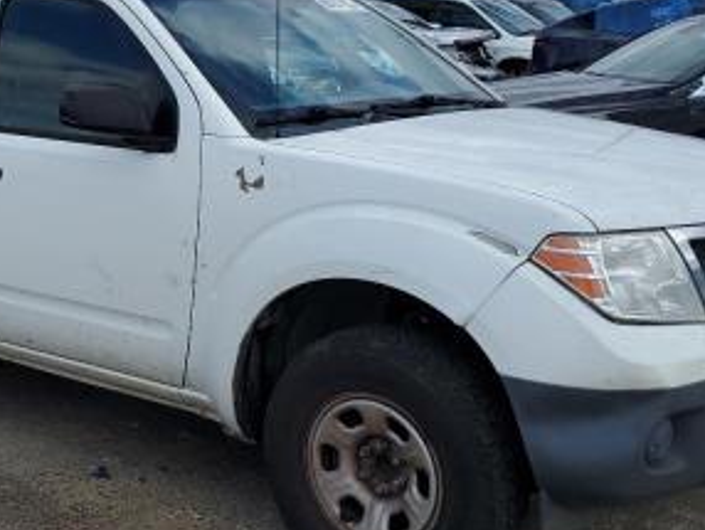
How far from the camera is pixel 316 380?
3.55 m

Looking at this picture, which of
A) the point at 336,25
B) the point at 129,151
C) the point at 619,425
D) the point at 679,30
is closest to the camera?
the point at 619,425

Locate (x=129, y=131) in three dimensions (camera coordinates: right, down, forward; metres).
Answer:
(-0.67, -0.40, 3.83)

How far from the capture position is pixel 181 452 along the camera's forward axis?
4723 millimetres

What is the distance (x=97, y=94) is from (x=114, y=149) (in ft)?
1.00

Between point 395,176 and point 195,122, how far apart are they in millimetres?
712

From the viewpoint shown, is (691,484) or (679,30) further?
(679,30)

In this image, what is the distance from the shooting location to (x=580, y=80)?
28.8 feet

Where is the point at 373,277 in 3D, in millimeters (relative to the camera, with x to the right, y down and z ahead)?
(53, 32, 3445)

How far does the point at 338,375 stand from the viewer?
11.5ft

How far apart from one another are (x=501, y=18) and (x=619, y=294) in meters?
17.0

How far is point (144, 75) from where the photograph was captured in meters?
4.00

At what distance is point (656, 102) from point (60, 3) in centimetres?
489

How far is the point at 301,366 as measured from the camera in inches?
142

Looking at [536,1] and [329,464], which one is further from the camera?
[536,1]

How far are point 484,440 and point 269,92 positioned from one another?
4.38 ft

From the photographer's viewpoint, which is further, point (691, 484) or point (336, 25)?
point (336, 25)

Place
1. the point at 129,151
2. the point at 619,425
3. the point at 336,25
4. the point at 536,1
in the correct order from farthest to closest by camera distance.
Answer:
the point at 536,1
the point at 336,25
the point at 129,151
the point at 619,425

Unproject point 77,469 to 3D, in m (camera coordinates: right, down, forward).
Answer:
(-0.97, 0.72, 4.50)

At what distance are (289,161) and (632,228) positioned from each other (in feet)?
3.14

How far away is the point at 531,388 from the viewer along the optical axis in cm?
323

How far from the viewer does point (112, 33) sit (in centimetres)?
412

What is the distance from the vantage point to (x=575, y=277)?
322 centimetres
